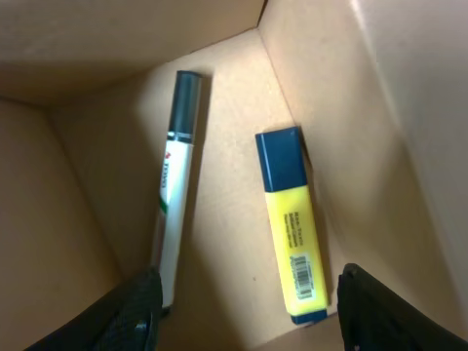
the box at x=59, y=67 lateral side vs the fingertips:
Left.
lateral gap from the gripper to the yellow marker at x=287, y=194:
Right by 2.1 cm.
the box approach depth from the jaw tips:
6.3 cm.
forward gap from the fingertips along the tool axis to the yellow marker at x=287, y=194:
8.2 cm.
